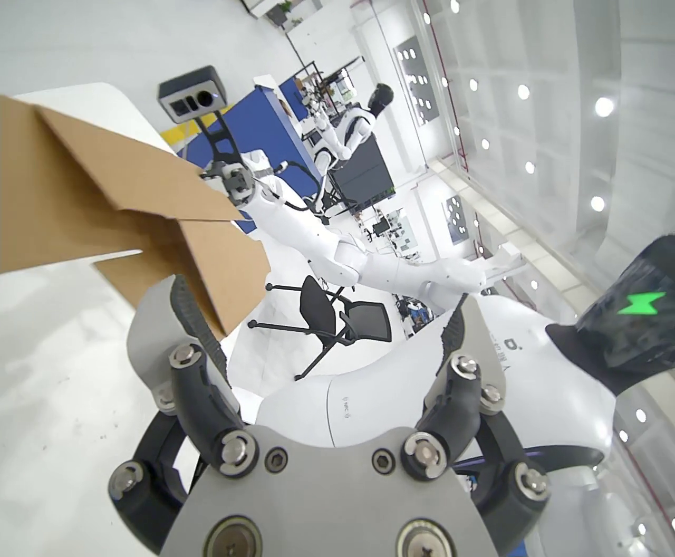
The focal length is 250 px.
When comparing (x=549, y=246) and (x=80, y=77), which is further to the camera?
(x=549, y=246)

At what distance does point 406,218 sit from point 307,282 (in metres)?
5.66

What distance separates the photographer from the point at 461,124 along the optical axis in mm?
6032

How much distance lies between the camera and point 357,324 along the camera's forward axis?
1.82 metres

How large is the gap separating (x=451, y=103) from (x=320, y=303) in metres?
6.83

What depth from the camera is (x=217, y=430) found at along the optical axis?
0.208 feet

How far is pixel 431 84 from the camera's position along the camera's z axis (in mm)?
5783

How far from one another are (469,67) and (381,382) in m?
7.03

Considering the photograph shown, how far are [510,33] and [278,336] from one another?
587.1cm

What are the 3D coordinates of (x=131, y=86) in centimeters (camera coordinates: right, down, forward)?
(-132.6, -134.2, 156.7)

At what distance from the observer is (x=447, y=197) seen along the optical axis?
6.54 meters

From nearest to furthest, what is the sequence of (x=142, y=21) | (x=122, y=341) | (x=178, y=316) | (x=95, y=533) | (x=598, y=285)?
(x=178, y=316) → (x=95, y=533) → (x=122, y=341) → (x=142, y=21) → (x=598, y=285)

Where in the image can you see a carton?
(79, 210)

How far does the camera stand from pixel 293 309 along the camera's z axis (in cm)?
232.9

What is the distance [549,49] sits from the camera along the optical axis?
3255mm

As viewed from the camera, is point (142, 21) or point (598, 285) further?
point (598, 285)

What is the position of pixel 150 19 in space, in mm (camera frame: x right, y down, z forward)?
(-1589, -2371, 1993)

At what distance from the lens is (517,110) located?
4.41 meters
